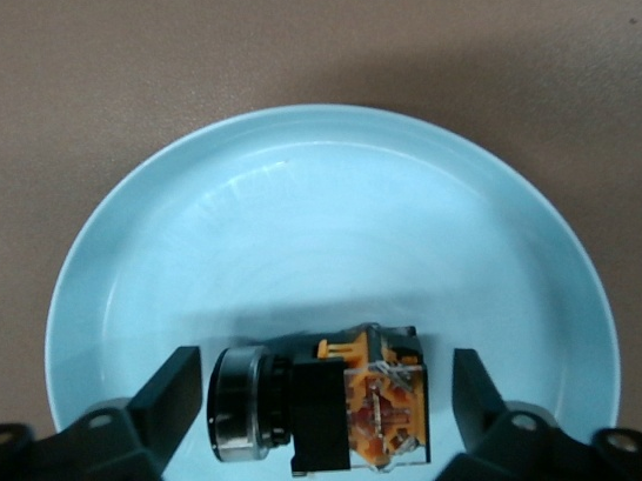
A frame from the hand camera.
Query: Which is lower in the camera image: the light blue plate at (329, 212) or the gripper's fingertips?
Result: The gripper's fingertips
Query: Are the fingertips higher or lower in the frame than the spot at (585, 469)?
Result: Higher
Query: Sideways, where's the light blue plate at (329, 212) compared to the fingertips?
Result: 0.2 cm right
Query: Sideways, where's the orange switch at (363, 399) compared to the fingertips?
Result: 1.3 cm right
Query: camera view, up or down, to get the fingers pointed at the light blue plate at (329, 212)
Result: Up
